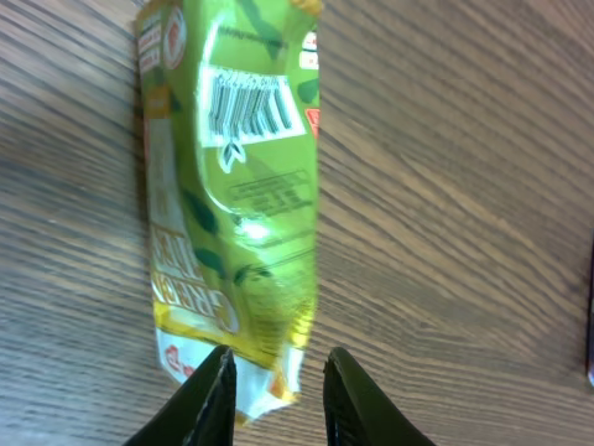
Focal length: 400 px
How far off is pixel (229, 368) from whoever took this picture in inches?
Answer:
3.5 inches
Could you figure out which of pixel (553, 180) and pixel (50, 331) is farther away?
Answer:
pixel (553, 180)
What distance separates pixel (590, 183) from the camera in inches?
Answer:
11.0 inches
